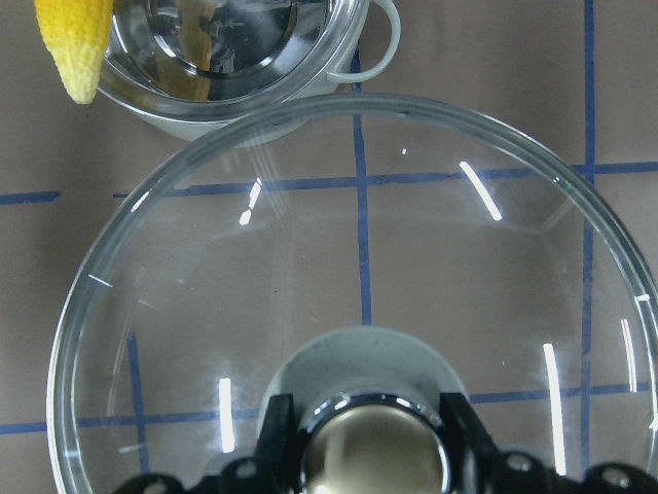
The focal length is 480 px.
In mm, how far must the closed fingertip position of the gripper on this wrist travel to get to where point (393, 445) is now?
35

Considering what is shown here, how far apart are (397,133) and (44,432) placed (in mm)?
481

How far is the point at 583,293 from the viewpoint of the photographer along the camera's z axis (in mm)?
501

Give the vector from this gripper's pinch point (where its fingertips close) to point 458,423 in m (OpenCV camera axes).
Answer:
(0.024, -0.010, -0.026)

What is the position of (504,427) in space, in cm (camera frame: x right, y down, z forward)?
(18.2, 19.9, 51.2)

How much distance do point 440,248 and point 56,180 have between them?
39.2 centimetres

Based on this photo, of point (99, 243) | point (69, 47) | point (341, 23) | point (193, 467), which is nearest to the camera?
point (99, 243)

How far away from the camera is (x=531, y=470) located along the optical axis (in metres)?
0.107

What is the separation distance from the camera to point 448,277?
0.494 meters

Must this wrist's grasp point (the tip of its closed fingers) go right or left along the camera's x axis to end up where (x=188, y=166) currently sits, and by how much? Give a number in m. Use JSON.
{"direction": "left", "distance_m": 0.069}

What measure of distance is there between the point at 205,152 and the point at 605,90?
45.5 cm

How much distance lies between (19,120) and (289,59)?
27.4 centimetres

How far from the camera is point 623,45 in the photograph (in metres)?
0.478

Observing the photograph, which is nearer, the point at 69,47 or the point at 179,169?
the point at 179,169

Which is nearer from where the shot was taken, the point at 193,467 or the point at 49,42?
the point at 49,42

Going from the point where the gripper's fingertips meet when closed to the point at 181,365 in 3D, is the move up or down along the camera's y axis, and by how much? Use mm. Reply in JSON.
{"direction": "down", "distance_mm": 55}

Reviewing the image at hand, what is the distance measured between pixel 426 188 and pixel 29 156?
0.395 metres

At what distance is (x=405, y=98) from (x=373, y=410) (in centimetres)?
12.2

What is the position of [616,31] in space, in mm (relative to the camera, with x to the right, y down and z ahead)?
(284, -214, 477)

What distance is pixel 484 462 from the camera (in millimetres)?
114

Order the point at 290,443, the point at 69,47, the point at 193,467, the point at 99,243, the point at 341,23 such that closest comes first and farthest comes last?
the point at 290,443
the point at 99,243
the point at 69,47
the point at 341,23
the point at 193,467

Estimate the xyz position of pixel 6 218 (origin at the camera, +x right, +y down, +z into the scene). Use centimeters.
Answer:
(-32.8, -2.5, 47.1)

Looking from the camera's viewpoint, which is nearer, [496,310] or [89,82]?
[89,82]

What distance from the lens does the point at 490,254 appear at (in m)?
0.494

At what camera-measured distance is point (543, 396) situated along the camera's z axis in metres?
0.511

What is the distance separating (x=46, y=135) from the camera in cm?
46.5

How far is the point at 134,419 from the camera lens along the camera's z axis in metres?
0.453
